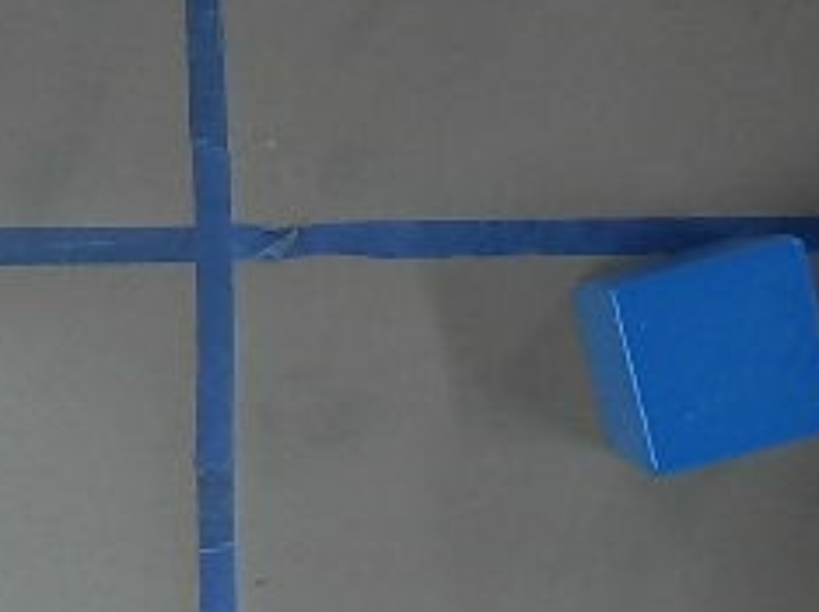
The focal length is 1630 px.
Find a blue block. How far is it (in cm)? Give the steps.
Location: (708, 347)
Endpoints: (685, 259), (734, 456)
Apparent size = √((734 - 685)² + (456 - 259)²) = 203 px
True size ≈ 5.0 cm
Distance from the camera = focal length × true size / apparent size = 1630 × 5.0 / 203 = 40.1 cm
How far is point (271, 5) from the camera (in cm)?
43.3
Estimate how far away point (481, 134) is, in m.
0.440
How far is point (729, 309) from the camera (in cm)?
39.9
